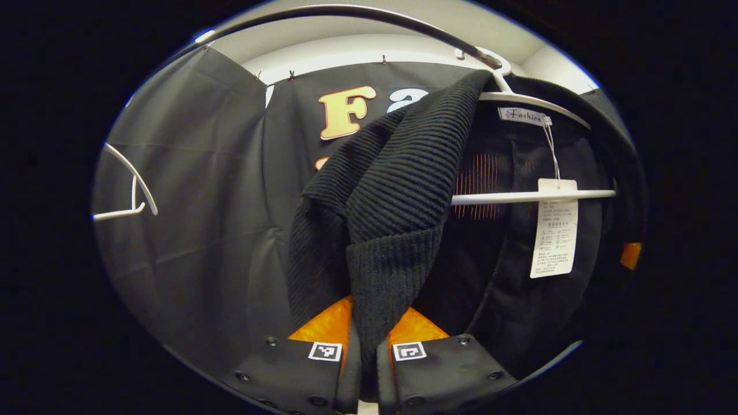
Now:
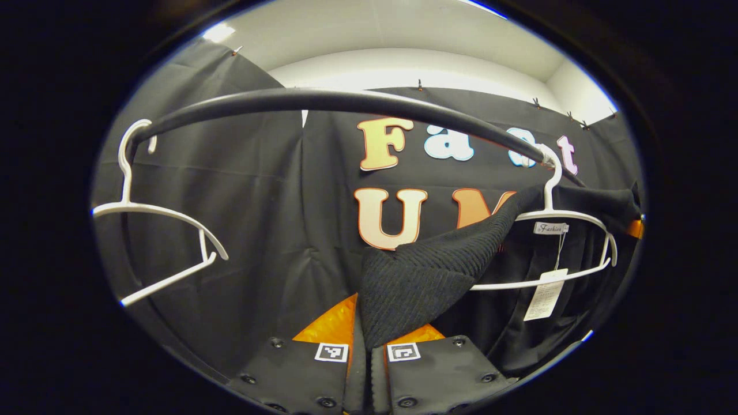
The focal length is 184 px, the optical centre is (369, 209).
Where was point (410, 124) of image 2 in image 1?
[373, 94]
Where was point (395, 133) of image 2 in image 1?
[356, 102]
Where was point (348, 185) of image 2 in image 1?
[310, 158]
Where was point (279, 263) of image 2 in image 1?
[240, 245]
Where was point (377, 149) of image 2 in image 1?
[338, 118]
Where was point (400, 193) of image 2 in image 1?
hidden
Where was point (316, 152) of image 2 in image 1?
[277, 129]
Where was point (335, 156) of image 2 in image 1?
[296, 131]
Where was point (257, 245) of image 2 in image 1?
[214, 224]
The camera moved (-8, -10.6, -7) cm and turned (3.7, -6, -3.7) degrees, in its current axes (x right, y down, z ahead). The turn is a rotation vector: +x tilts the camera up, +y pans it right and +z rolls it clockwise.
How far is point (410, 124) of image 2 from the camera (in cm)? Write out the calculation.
Match in image 1: (373, 94)
Lens distortion: too large to triangulate
Depth by eye ≈ 89.7 cm
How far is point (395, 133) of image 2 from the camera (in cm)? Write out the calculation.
Match in image 1: (356, 102)
Lens distortion: too large to triangulate
Depth by eye ≈ 91.8 cm
